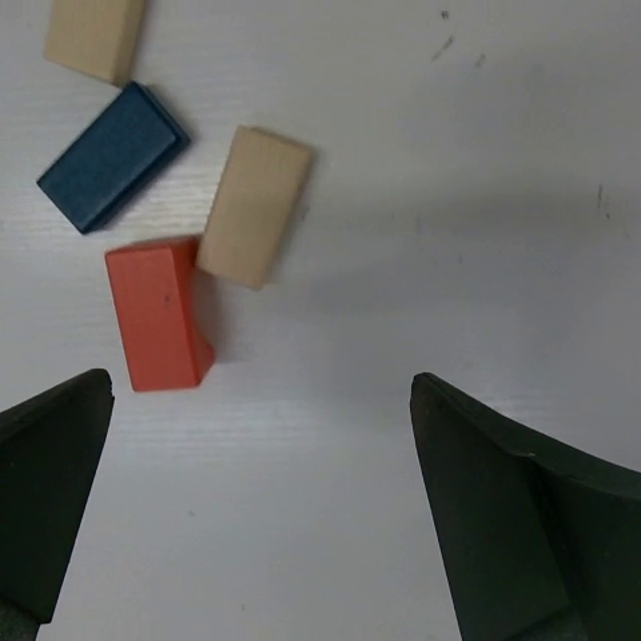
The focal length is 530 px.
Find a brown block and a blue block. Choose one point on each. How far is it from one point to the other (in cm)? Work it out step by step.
Brown block: at (262, 180), depth ≈ 20.6 cm
Blue block: at (135, 139), depth ≈ 20.6 cm
Gap across the image ≈ 5.3 cm
Depth gap = 20.6 - 20.6 = 0.0 cm
Total distance = √(gap across the image² + depth gap²) = √(5.3² + 0.0²) = 5.3 cm
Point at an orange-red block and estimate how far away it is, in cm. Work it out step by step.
Pixel: (167, 353)
Edges: (151, 242), (171, 389)
Size in pixels = √((171 - 151)² + (389 - 242)²) = 148 px
Real size ≈ 6.0 cm
Depth = focal length × real size / size in pixels = 530 × 6.0 / 148 = 21.5 cm
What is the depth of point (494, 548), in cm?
9.1
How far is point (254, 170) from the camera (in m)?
0.205
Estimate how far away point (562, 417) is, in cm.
23.0
